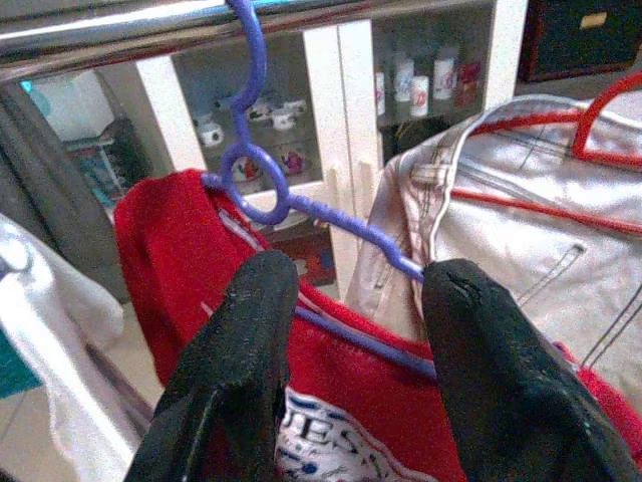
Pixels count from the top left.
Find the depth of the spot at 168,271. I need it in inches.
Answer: Estimated at 9.5 inches.
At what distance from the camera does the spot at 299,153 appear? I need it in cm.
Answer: 92.7 centimetres or so.
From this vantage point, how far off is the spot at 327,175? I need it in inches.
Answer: Somewhere near 35.5 inches.
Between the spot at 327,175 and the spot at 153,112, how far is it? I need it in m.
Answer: It's about 0.366 metres.
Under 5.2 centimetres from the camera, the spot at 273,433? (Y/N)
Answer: N.
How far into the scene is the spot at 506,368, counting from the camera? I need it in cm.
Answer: Roughly 6.3 centimetres.
